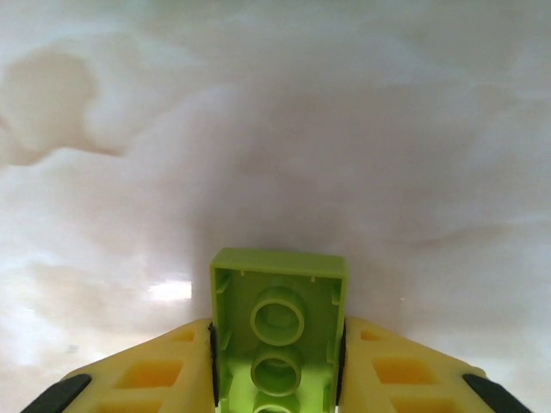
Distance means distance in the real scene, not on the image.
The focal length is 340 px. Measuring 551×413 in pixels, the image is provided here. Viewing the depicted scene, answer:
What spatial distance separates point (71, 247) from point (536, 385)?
0.453ft

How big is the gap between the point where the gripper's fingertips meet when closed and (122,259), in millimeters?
49

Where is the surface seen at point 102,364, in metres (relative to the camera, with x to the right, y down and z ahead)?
(-0.035, 0.031, 0.068)

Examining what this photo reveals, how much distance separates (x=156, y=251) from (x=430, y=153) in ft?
0.247

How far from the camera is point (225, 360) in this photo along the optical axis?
0.090m

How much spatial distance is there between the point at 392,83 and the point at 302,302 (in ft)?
0.184

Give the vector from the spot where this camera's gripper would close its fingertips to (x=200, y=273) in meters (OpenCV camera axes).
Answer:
(-0.022, -0.018, 0.001)

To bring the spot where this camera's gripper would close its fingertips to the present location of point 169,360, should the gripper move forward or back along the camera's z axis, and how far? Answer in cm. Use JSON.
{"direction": "back", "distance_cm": 2.4}

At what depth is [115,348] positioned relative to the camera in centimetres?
10.5

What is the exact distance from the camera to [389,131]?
0.260 ft

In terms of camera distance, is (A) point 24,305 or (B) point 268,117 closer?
(B) point 268,117

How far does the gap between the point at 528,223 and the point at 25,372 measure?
0.156 m

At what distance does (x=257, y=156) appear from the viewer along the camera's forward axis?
0.084 metres

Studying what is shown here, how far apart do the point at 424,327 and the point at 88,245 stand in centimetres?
9.7

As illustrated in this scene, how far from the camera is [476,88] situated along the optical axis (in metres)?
0.075

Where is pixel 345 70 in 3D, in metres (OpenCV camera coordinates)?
(0.016, -0.032, 0.076)

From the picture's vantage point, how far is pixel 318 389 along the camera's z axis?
0.091m

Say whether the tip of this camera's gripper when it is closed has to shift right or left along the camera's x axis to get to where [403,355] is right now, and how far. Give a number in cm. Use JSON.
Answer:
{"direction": "right", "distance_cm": 2.6}

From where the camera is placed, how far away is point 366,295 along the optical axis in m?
0.092

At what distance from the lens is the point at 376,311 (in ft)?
0.305

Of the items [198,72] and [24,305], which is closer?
[198,72]

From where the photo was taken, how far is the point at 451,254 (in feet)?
0.283

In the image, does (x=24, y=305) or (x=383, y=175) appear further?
(x=24, y=305)

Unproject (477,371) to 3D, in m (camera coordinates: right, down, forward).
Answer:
(0.039, 0.031, 0.065)

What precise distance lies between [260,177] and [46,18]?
6.3cm
